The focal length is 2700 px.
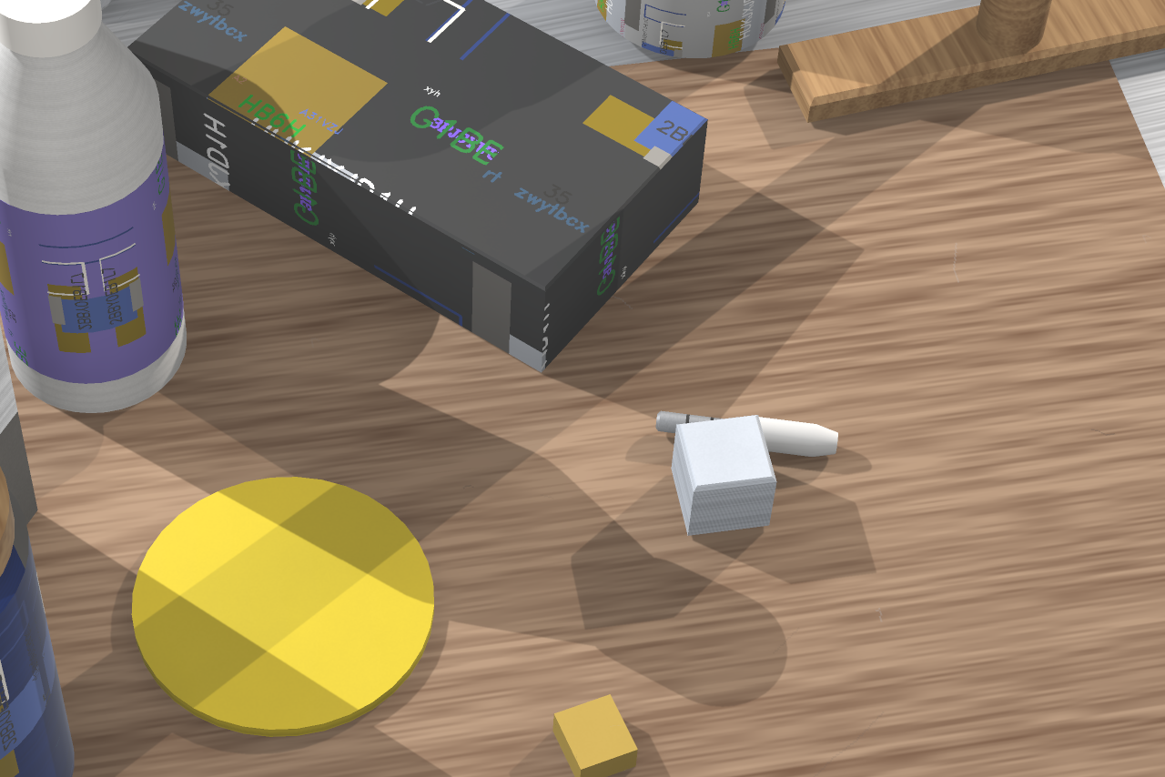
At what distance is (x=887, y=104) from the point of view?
3.039ft

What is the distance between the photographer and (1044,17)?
92.4 cm

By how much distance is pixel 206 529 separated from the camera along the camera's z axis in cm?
80.5

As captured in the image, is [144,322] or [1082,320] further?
[1082,320]

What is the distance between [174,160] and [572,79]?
13.8cm

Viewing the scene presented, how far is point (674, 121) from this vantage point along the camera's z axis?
0.864 meters

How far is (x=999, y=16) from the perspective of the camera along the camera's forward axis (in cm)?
92.1

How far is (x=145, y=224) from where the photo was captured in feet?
2.567

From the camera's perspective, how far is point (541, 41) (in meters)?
0.883

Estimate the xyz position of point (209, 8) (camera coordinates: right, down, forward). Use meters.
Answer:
(-0.122, -0.125, 0.886)

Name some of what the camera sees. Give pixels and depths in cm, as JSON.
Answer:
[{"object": "block", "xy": [595, 739], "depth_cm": 76.1}, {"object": "coaster", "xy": [283, 606], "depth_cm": 79.0}]

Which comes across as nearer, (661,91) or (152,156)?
(152,156)

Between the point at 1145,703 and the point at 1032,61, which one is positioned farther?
the point at 1032,61

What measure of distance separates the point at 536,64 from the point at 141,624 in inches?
8.95

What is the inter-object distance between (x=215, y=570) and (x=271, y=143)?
14.5cm

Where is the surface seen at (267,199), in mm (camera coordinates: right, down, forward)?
(-103, -62, 881)

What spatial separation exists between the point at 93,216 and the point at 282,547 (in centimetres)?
11.5

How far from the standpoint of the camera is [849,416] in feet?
2.778
